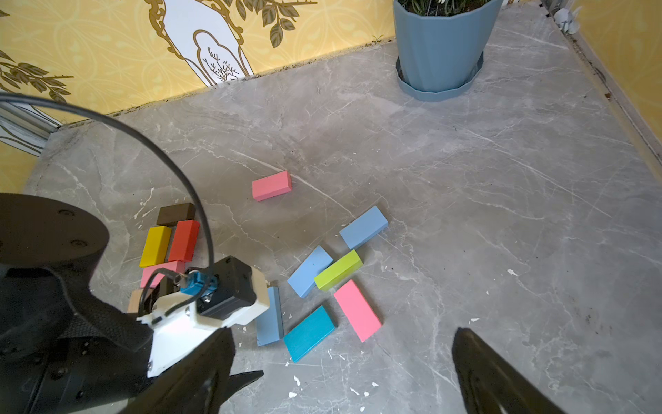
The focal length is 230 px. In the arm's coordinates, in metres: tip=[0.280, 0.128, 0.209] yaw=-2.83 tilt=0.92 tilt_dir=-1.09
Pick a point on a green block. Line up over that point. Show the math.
Green block: pixel (341, 269)
Spot straight below the gripper: (376, 331)
Error right in the image ≈ -0.036 m
Error up in the image ≈ 0.062 m
Image right, in the arm's axes = (cos(yaw), sin(yaw)) = (cos(-2.83), sin(-2.83)) = (-0.952, -0.307)
Image up, in the arm's axes = (-sin(yaw), cos(yaw)) = (0.307, -0.952)
Move = error right · image right + error up · image up = -0.036 · (-0.952, -0.307) + 0.062 · (0.307, -0.952) = (0.053, -0.048) m
New position = tip + move = (0.280, 0.128) + (0.053, -0.048) = (0.333, 0.080) m
Distance to move = √(0.053² + (-0.048)²) = 0.072 m
Lined up to begin with (within 0.02 m)? 0.072 ≥ 0.02, so no
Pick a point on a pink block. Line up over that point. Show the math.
Pink block: pixel (364, 321)
Spot straight below the gripper: (376, 331)
Error right in the image ≈ -0.013 m
Error up in the image ≈ 0.009 m
Image right, in the arm's axes = (cos(yaw), sin(yaw)) = (cos(-2.83), sin(-2.83)) = (-0.952, -0.307)
Image up, in the arm's axes = (-sin(yaw), cos(yaw)) = (0.307, -0.952)
Move = error right · image right + error up · image up = -0.013 · (-0.952, -0.307) + 0.009 · (0.307, -0.952) = (0.015, -0.005) m
New position = tip + move = (0.280, 0.128) + (0.015, -0.005) = (0.295, 0.123) m
Distance to move = √(0.015² + (-0.005)²) = 0.016 m
Lined up to begin with (within 0.02 m)? 0.016 < 0.02, so yes
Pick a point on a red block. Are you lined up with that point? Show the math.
Red block: pixel (182, 247)
Spot straight below the gripper: (376, 331)
Error right in the image ≈ -0.277 m
Error up in the image ≈ 0.101 m
Image right, in the arm's axes = (cos(yaw), sin(yaw)) = (cos(-2.83), sin(-2.83)) = (-0.952, -0.307)
Image up, in the arm's axes = (-sin(yaw), cos(yaw)) = (0.307, -0.952)
Move = error right · image right + error up · image up = -0.277 · (-0.952, -0.307) + 0.101 · (0.307, -0.952) = (0.295, -0.011) m
New position = tip + move = (0.280, 0.128) + (0.295, -0.011) = (0.575, 0.117) m
Distance to move = √(0.295² + (-0.011)²) = 0.295 m
Lined up (within 0.02 m)? 0.295 ≥ 0.02, so no
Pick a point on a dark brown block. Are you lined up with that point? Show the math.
Dark brown block: pixel (176, 213)
Spot straight below the gripper: (376, 331)
Error right in the image ≈ -0.314 m
Error up in the image ≈ 0.158 m
Image right, in the arm's axes = (cos(yaw), sin(yaw)) = (cos(-2.83), sin(-2.83)) = (-0.952, -0.307)
Image up, in the arm's axes = (-sin(yaw), cos(yaw)) = (0.307, -0.952)
Move = error right · image right + error up · image up = -0.314 · (-0.952, -0.307) + 0.158 · (0.307, -0.952) = (0.347, -0.054) m
New position = tip + move = (0.280, 0.128) + (0.347, -0.054) = (0.627, 0.074) m
Distance to move = √(0.347² + (-0.054)²) = 0.351 m
Lined up (within 0.02 m)? 0.351 ≥ 0.02, so no
